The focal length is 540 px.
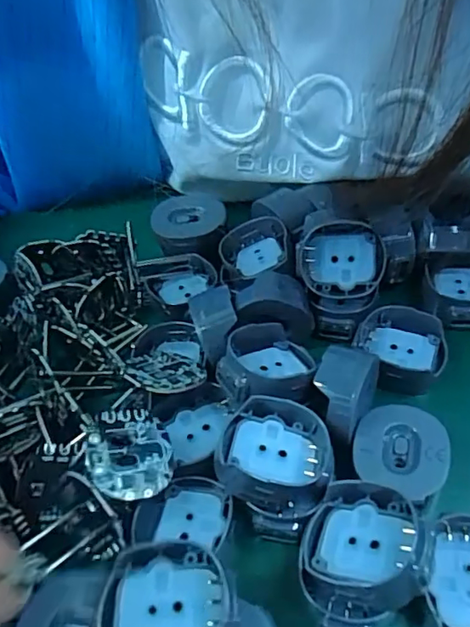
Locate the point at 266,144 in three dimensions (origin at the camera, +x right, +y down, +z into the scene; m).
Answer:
(0.012, -0.062, 0.202)

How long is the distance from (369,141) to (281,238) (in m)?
0.044

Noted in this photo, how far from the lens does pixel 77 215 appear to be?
247 millimetres

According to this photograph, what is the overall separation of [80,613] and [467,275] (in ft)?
0.515

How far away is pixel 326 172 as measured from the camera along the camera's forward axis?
0.657 feet

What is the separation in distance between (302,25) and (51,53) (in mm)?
89

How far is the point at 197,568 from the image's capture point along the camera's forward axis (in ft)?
0.384

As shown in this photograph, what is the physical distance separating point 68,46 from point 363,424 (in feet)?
0.532

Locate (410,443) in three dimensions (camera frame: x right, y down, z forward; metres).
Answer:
(0.047, 0.035, 0.140)

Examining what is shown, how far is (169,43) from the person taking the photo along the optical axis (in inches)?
7.43

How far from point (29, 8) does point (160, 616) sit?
0.186m

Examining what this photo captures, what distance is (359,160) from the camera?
0.188m

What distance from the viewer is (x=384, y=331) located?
17.4cm

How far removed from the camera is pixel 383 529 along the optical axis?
0.120 m

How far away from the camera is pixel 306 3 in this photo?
0.168m

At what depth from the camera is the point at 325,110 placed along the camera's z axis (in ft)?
0.608

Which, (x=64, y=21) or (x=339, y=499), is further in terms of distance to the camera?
(x=64, y=21)

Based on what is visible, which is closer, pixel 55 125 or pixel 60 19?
pixel 60 19

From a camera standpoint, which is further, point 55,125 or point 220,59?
point 55,125

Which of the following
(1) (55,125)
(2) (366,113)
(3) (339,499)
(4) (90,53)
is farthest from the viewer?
(1) (55,125)

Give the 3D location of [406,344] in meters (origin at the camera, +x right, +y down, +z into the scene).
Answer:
(0.055, 0.010, 0.170)

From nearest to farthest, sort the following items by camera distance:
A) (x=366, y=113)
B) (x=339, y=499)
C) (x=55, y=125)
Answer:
1. (x=339, y=499)
2. (x=366, y=113)
3. (x=55, y=125)

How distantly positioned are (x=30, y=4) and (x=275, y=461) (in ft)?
0.540
